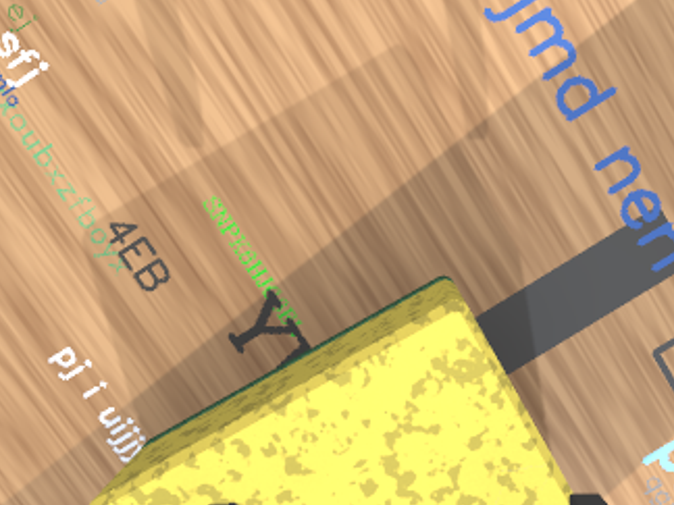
Tell me if point (x=88, y=237) is farther away than the sponge at (x=352, y=483). Yes or no?
Yes.
Determine whether point (x=146, y=213) or point (x=437, y=370) is closer to the camera.
Point (x=437, y=370).
Depth estimate for point (x=402, y=7), please.
Approximately 16.8 cm.
From the camera, how far is point (x=589, y=242)?
Approximately 17.1 cm.
What's the distance to point (x=666, y=19) from the camera position?
Approximately 16.3 cm.
Q: distance between the sponge at (x=352, y=483) and point (x=589, y=242)?
Approximately 8.5 cm.
I'd like the distance from the camera to point (x=169, y=314).
Approximately 18.2 cm.
